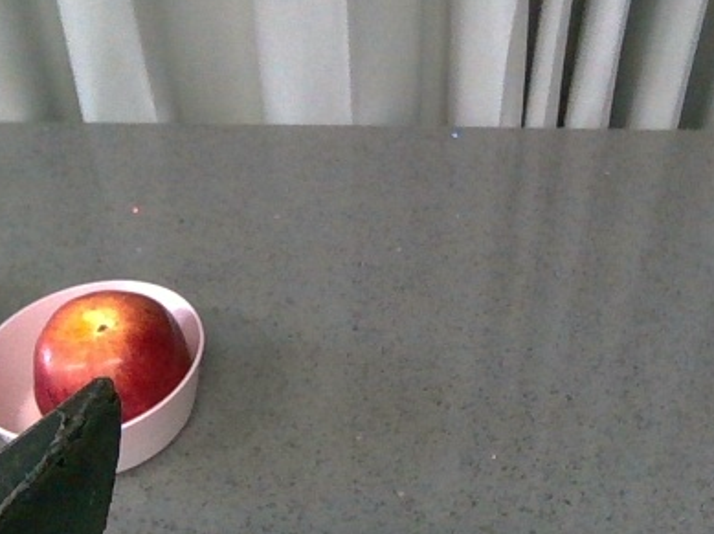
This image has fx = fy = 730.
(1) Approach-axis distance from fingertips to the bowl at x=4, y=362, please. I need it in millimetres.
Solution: 236 mm
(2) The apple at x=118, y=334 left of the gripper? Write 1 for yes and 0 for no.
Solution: 1
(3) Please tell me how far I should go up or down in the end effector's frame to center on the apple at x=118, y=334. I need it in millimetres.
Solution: Down by 155 mm
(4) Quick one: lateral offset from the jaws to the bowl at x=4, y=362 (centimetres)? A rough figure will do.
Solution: Left by 21 cm
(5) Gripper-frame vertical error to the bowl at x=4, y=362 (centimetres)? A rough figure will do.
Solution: Down by 19 cm
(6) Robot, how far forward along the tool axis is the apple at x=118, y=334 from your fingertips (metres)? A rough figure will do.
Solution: 0.21 m
